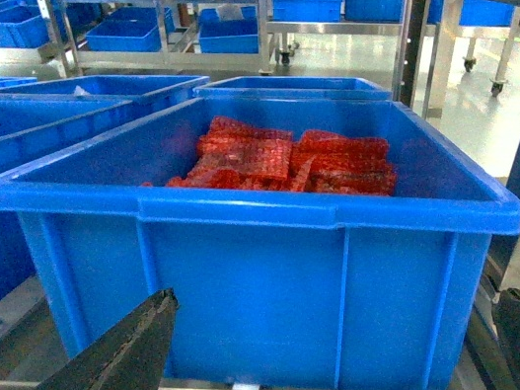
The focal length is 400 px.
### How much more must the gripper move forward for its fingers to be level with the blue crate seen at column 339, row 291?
Close to 5.0 inches.

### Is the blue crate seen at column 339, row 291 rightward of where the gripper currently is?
yes

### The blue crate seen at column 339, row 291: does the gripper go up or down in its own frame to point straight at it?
The gripper should go down.

